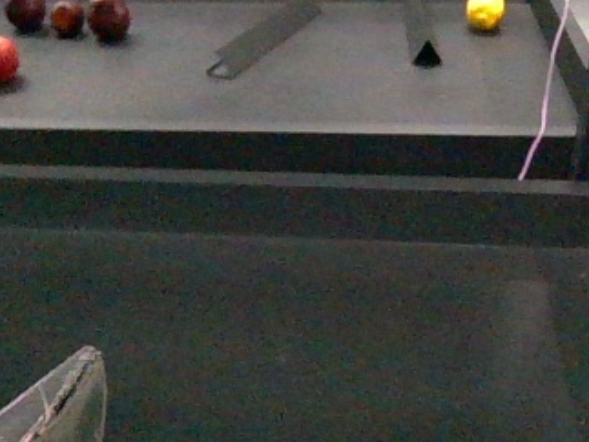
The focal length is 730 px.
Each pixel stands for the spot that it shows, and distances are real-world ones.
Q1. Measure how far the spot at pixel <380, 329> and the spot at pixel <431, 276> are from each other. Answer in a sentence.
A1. The estimated distance from the spot at pixel <431, 276> to the spot at pixel <380, 329> is 9.4 centimeters.

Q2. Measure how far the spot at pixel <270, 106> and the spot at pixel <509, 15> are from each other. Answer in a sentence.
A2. The estimated distance from the spot at pixel <509, 15> to the spot at pixel <270, 106> is 56.2 centimeters.

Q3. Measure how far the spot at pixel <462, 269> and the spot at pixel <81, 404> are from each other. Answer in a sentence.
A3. The estimated distance from the spot at pixel <81, 404> to the spot at pixel <462, 269> is 68.2 centimeters.

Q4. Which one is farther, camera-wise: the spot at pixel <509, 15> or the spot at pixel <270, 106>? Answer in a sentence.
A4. Of the pair the spot at pixel <509, 15> and the spot at pixel <270, 106>, the one farther out is the spot at pixel <509, 15>.

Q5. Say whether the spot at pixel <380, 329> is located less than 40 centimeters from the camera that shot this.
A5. no

